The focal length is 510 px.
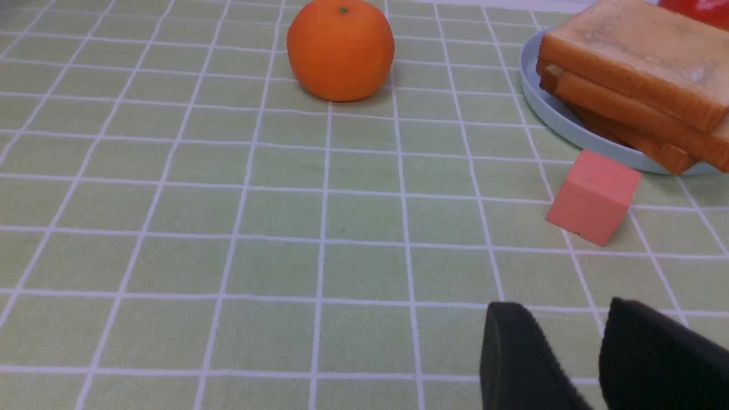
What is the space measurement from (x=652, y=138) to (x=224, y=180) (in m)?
0.27

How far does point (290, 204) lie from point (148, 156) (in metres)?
0.10

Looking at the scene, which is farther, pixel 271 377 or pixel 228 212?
pixel 228 212

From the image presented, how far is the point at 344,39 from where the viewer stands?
0.34 m

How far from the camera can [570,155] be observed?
356mm

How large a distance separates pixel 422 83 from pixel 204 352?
0.859 ft

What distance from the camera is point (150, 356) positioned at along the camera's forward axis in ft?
0.75

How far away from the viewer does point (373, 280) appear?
0.27 meters

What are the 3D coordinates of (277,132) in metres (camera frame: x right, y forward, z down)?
(-0.060, 0.343, -0.052)

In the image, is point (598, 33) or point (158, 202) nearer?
point (158, 202)

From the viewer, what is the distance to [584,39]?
0.33 meters

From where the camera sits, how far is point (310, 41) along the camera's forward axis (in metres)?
0.34

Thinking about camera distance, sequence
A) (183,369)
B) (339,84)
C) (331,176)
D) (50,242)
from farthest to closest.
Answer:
(339,84), (331,176), (50,242), (183,369)

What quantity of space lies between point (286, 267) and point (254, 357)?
51mm

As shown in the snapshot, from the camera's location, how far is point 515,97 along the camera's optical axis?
0.40 m

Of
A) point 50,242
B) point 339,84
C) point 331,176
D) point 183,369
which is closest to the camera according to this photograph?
point 183,369

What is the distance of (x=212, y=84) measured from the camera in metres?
0.37

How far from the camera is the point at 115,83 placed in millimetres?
363

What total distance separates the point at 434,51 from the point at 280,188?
210 millimetres

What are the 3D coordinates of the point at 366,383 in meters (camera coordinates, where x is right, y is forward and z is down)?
(-0.001, 0.229, 0.077)

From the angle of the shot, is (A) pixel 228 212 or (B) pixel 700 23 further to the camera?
(B) pixel 700 23

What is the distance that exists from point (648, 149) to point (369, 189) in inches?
7.22

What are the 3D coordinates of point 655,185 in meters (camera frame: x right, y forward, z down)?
(0.191, 0.343, -0.017)
